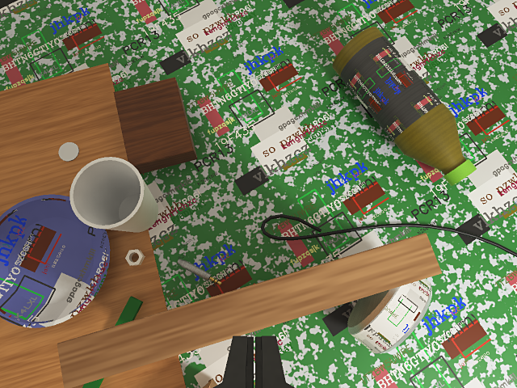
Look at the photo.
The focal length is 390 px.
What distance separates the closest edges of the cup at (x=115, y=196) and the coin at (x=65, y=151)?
7.4 centimetres.

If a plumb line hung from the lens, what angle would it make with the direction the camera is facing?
14 degrees.

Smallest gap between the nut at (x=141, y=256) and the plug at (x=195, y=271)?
3.6 centimetres.

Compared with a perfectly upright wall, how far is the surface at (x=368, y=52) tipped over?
73 degrees.

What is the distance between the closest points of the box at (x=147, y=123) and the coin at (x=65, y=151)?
5.8 centimetres.

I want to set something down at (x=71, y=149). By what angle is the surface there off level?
0 degrees.

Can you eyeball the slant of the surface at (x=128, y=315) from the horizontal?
1 degree.

